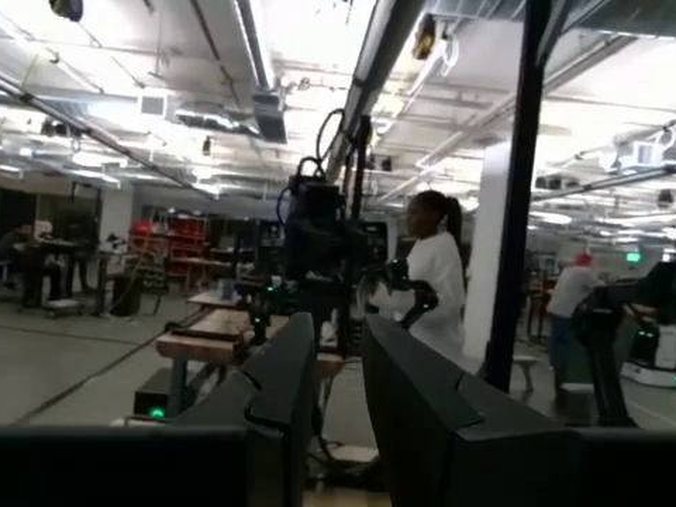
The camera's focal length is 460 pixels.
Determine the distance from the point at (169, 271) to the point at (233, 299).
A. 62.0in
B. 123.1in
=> B.
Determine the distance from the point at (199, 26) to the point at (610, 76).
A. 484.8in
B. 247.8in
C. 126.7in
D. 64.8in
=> C.
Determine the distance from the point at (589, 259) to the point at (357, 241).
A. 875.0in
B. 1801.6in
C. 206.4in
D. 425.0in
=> C.
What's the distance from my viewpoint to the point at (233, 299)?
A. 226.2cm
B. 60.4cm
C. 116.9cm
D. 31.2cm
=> A.
